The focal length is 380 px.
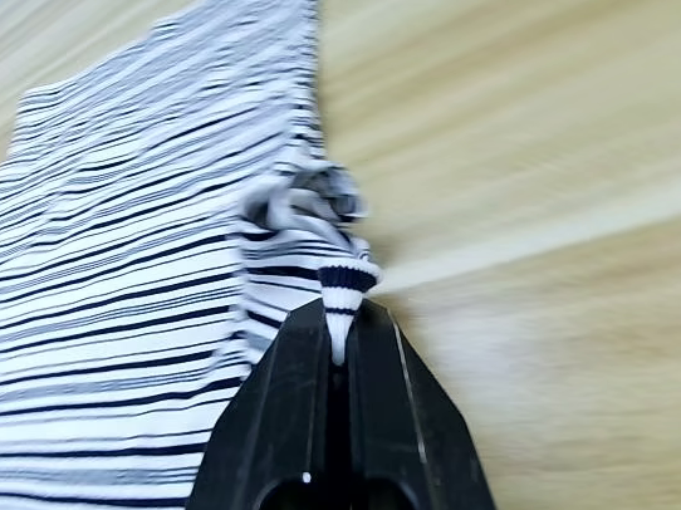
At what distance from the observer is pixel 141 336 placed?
0.526 feet

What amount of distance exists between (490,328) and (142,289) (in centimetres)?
14.9

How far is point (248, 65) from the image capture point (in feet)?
0.751

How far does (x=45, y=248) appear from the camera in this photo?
0.232 metres

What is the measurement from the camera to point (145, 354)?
0.506 ft

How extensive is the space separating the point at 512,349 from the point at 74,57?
455 mm

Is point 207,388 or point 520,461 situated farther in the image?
point 207,388

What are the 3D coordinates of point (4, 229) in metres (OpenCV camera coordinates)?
(-0.233, -0.018, 0.270)

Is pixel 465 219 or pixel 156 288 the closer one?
pixel 465 219

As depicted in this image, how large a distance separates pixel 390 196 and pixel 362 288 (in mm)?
63

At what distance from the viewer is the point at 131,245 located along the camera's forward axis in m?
0.195

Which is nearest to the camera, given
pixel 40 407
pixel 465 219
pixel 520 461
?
pixel 520 461

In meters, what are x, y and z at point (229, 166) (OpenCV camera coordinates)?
(-0.054, -0.043, 0.190)

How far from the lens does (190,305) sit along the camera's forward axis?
153 mm

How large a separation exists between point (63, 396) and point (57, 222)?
0.403 feet

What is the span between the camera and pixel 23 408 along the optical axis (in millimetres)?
174

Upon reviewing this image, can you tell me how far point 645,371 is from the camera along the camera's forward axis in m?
0.089

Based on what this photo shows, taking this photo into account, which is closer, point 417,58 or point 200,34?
point 417,58

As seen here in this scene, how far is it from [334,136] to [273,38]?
9.9 cm

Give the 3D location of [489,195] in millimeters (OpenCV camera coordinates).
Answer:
(50, -20, 129)

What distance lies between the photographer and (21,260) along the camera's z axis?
9.38 inches

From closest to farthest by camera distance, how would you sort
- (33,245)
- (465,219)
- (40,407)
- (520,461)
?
1. (520,461)
2. (465,219)
3. (40,407)
4. (33,245)

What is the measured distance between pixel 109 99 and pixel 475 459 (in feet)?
1.104
